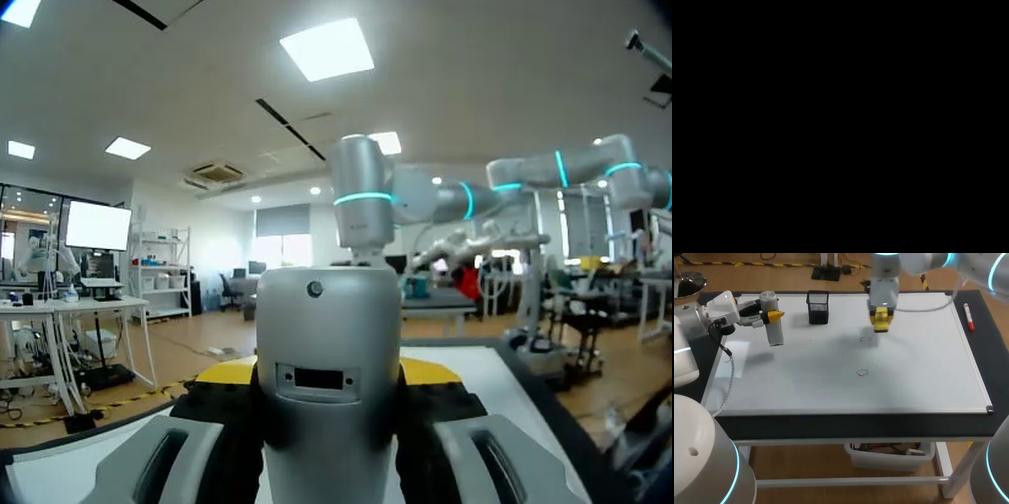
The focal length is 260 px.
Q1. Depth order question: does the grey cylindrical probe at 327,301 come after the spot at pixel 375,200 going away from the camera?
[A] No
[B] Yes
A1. A

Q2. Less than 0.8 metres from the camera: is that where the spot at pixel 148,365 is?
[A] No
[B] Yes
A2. A

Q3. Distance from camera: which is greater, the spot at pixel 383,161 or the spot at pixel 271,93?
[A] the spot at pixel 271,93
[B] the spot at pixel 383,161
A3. A

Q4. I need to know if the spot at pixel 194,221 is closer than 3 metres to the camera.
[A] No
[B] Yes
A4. A

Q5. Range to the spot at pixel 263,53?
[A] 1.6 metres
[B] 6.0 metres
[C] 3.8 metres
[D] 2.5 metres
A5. A

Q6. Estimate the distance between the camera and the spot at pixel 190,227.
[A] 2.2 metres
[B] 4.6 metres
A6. B

